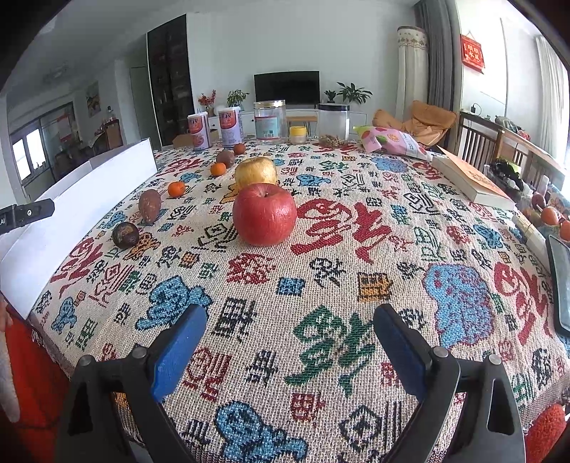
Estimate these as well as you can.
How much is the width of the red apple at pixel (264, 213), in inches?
approximately 2.5 inches

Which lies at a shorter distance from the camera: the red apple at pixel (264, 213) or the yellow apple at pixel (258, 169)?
the red apple

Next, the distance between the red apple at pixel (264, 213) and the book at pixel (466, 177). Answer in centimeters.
approximately 41.0 centimeters

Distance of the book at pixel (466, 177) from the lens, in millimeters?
approximately 317 millimeters

